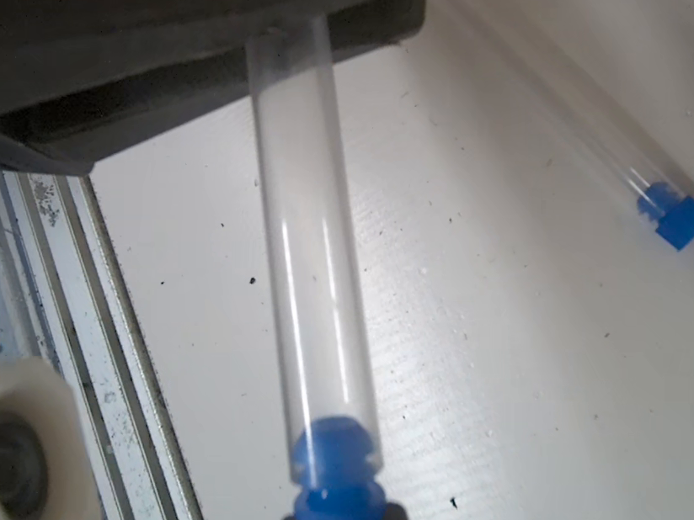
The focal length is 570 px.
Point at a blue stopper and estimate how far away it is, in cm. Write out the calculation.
Location: (343, 506)
Edges: (294, 506), (385, 502)
Size in pixels = sqrt((385 - 294)**2 + (506 - 502)**2) = 91 px
Actual size ~ 1.4 cm
Distance = focal length * actual size / size in pixels = 570 * 1.4 / 91 = 8.8 cm
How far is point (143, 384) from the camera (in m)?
0.300
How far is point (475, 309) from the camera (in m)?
0.226
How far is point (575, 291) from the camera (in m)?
0.210
